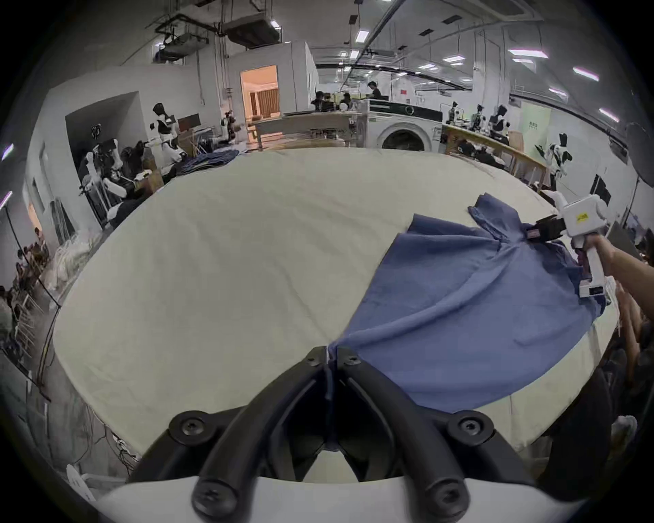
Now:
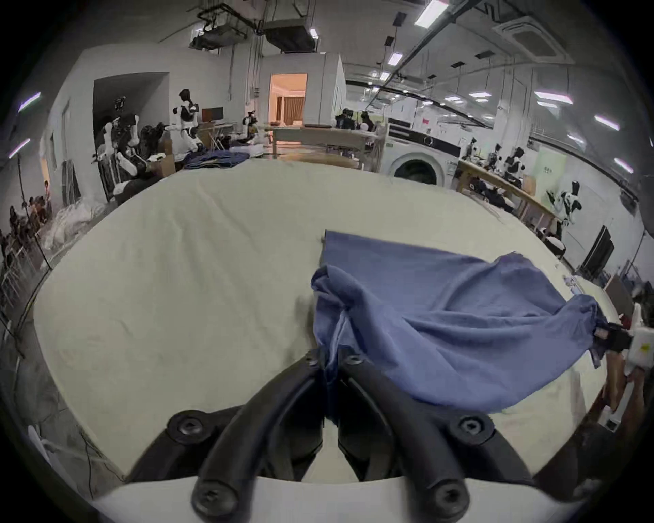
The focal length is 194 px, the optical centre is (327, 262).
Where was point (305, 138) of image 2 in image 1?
[287, 128]
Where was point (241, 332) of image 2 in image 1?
[278, 299]
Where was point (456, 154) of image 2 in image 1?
[439, 119]
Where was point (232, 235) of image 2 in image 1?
[246, 221]
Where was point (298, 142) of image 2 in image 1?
[280, 132]
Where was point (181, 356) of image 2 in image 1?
[222, 335]
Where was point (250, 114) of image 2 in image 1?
[228, 115]
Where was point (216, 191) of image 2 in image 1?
[217, 188]
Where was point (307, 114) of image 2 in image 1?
[284, 104]
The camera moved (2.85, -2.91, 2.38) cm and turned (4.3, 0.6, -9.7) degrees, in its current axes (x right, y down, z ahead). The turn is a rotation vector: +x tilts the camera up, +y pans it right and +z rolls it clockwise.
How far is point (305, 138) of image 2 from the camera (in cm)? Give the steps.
In image 1: (287, 128)
Lens distortion: too large to triangulate
Depth by eye ≈ 124.7 cm
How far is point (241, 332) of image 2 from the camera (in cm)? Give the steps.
In image 1: (278, 299)
Lens distortion: too large to triangulate
Depth by eye ≈ 19.8 cm
